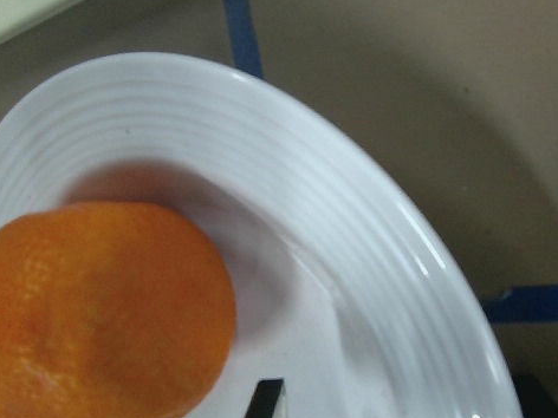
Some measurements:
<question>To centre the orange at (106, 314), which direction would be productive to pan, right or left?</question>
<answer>left</answer>
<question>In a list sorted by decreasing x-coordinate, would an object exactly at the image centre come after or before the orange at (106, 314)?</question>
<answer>before</answer>
